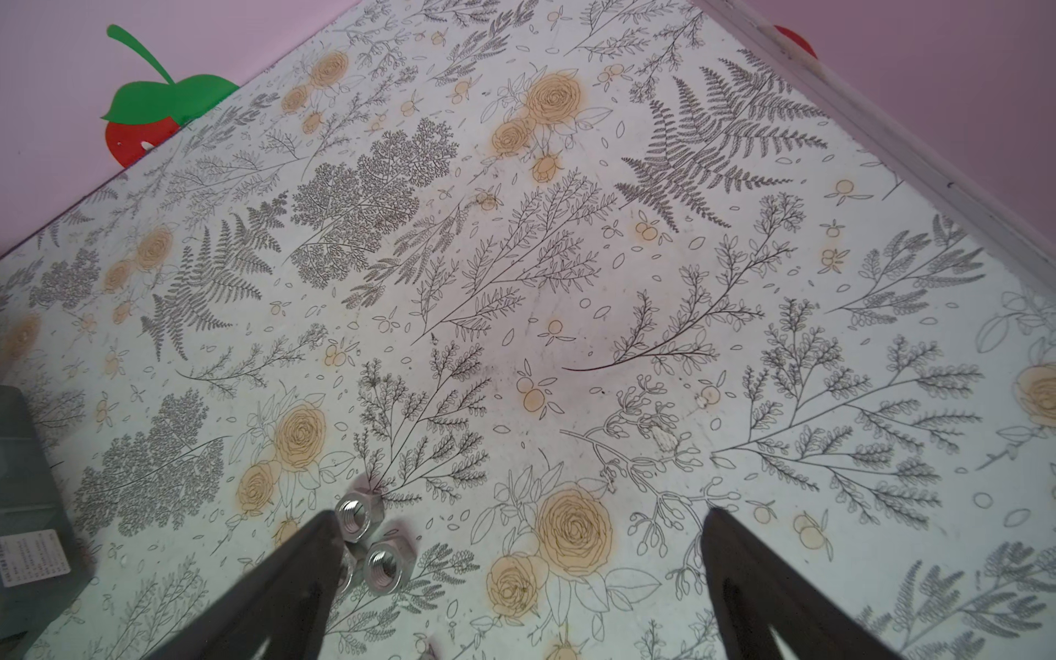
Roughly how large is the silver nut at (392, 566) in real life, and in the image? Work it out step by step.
Actual span ≈ 2.7 cm
Edge pixels: (365, 559), (412, 572)
Span in pixels = √((412 - 365)² + (572 - 559)²) = 49 px
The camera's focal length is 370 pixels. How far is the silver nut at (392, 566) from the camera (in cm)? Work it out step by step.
Distance = focal length × actual span / span in pixels = 370 × 2.7 / 49 = 20.4 cm
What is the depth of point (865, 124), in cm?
23.7
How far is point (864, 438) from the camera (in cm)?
17.5
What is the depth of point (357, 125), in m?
0.32
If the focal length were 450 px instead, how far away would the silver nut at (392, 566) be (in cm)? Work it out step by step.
Distance = focal length × actual span / span in pixels = 450 × 2.7 / 49 = 24.8 cm
